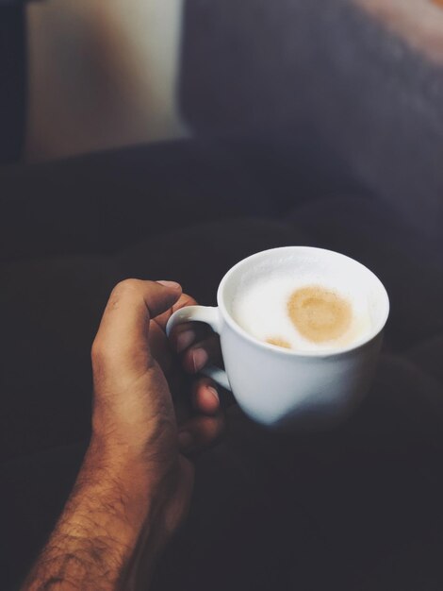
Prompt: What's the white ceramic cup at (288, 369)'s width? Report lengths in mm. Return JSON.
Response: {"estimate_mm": 96}

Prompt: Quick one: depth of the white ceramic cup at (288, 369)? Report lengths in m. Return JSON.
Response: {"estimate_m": 0.523}

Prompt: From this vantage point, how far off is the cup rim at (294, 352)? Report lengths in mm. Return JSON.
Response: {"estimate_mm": 515}

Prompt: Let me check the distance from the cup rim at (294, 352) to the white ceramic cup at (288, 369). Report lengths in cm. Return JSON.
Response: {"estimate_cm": 1.2}

